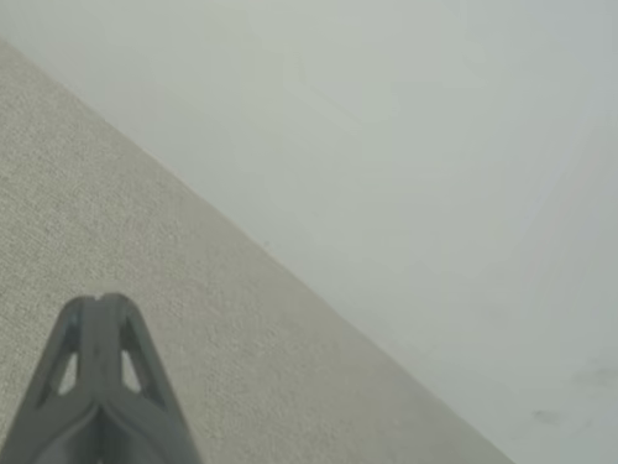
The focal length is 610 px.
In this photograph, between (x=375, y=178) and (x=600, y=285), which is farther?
(x=600, y=285)

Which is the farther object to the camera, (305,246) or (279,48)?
(305,246)

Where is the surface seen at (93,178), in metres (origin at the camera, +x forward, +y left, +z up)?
(0.344, 0.124, 0.033)

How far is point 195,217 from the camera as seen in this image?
1.382 feet

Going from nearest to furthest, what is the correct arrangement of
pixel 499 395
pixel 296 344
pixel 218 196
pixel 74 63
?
pixel 296 344, pixel 74 63, pixel 218 196, pixel 499 395

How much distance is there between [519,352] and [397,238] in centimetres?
25.1

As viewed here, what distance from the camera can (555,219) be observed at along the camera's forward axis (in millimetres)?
761

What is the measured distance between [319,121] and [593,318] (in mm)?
437

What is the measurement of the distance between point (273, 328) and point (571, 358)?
59.9cm

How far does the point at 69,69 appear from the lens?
22.99 inches

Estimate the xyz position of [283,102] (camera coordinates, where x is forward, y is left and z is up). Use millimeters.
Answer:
(641, 26, 132)

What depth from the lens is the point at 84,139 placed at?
36.9 centimetres

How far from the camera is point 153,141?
0.639m

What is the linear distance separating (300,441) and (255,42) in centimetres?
40.2

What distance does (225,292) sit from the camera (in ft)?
1.252

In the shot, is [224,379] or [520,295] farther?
[520,295]

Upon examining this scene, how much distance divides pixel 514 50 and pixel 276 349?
41.2 cm

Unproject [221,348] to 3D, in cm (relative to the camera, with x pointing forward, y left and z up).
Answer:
(33.5, 4.6, -6.4)

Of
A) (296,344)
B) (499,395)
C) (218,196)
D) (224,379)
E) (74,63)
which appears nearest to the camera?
(224,379)

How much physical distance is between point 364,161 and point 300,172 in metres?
0.065

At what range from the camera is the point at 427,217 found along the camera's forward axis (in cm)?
73.9

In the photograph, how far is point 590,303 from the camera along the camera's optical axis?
834 mm

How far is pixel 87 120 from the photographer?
388mm
